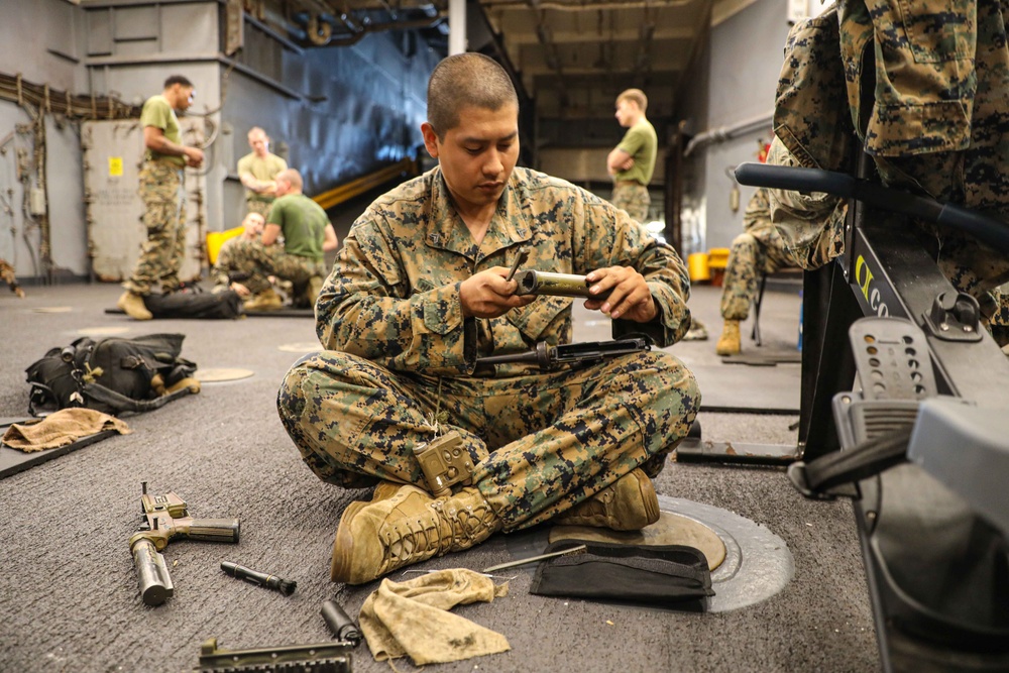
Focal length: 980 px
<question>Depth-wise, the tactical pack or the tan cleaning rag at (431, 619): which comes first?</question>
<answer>The tan cleaning rag</answer>
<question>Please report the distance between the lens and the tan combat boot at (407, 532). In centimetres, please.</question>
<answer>168 cm</answer>
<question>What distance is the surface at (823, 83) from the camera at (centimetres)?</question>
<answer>167 cm</answer>
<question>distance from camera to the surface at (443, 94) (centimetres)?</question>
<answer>196 cm</answer>
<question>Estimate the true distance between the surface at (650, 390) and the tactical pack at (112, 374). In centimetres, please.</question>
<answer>172 cm</answer>
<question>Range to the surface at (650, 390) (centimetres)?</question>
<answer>185 cm</answer>
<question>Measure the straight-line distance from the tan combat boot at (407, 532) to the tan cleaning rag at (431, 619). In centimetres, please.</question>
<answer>22 cm</answer>
